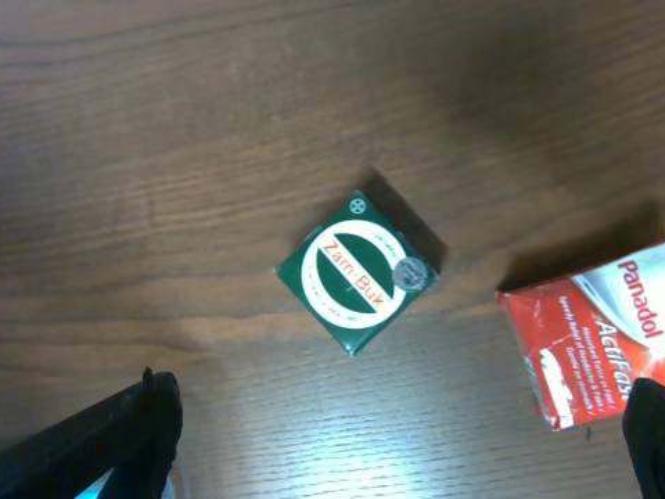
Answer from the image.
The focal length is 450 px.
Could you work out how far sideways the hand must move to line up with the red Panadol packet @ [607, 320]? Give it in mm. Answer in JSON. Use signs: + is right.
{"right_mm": 96}
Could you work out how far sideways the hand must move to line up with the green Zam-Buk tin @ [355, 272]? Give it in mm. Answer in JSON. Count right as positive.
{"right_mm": -25}
